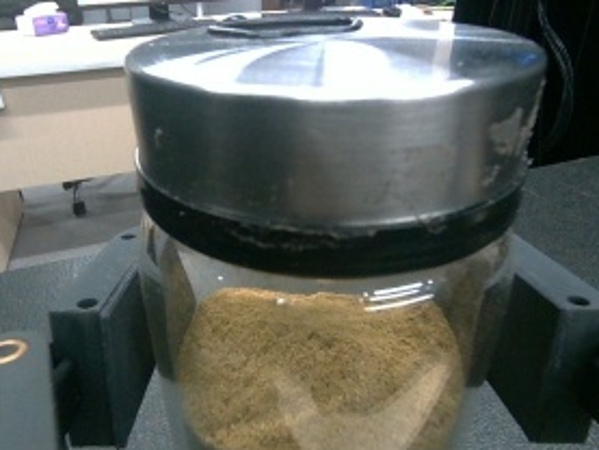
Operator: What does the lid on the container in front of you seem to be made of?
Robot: It seems to be made of shiny metal, probably stainless steel.
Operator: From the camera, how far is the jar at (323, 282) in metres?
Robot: 0.058 metres.
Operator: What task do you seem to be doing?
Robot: Grasping a jar of brown powder
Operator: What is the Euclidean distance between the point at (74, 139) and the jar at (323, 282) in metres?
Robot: 1.598 metres.
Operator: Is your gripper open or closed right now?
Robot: Open, around the jar
